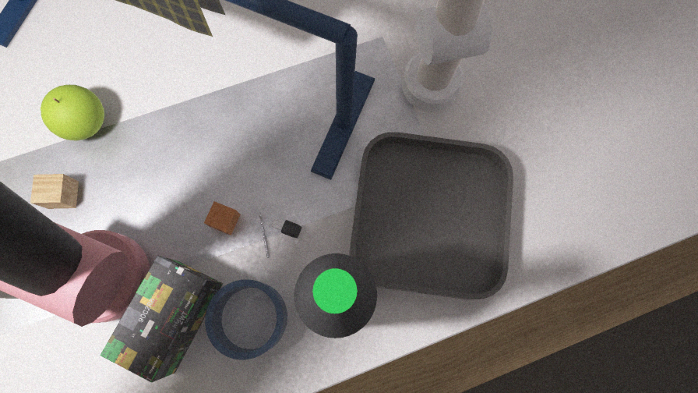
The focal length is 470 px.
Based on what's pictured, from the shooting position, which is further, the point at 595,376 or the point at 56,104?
the point at 595,376

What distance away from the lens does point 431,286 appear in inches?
24.32

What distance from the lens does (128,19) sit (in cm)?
69.9

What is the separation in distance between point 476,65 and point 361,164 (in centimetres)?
23.6

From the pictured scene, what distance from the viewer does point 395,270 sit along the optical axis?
2.038 feet

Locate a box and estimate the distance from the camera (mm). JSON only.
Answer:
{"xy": [161, 320], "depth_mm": 528}

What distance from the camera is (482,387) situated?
1445 mm

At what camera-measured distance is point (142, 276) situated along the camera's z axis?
587 mm

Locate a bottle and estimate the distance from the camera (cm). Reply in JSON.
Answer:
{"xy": [335, 295], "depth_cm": 32.1}

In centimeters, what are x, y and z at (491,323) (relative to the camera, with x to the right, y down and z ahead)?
(46.0, 41.0, 152.6)

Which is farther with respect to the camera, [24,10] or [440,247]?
[24,10]

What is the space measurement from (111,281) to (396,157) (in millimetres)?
385

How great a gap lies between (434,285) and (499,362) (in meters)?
1.038

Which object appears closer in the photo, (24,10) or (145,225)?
(145,225)

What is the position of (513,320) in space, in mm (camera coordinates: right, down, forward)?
(531, 398, 1530)

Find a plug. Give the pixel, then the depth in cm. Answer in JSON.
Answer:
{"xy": [287, 228], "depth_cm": 61.9}

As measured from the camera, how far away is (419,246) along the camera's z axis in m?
0.629

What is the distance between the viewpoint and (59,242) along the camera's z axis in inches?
17.39

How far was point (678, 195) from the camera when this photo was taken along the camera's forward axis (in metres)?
0.657

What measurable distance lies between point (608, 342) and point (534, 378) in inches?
10.26
